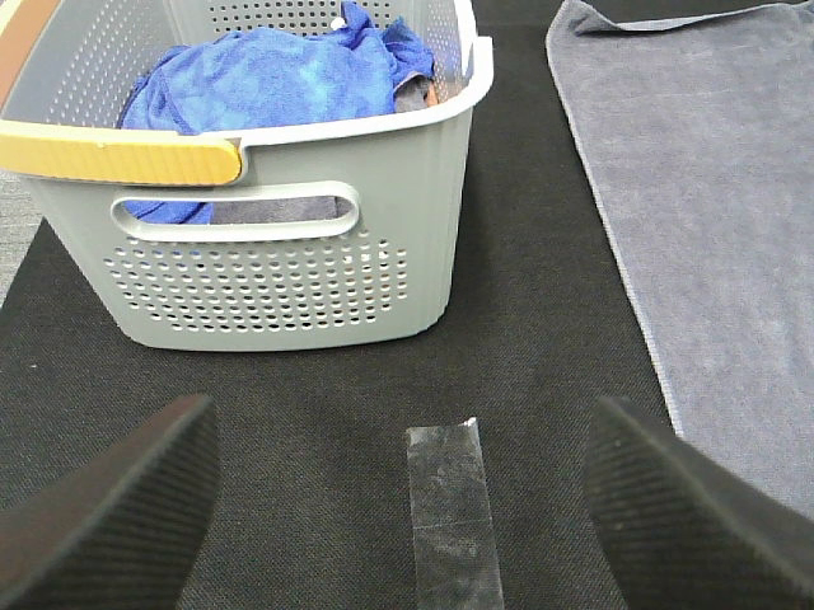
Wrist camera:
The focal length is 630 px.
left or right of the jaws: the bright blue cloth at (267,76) Left
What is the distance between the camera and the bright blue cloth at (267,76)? Approx. 482 millimetres
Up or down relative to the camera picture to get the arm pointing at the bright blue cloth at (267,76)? Up
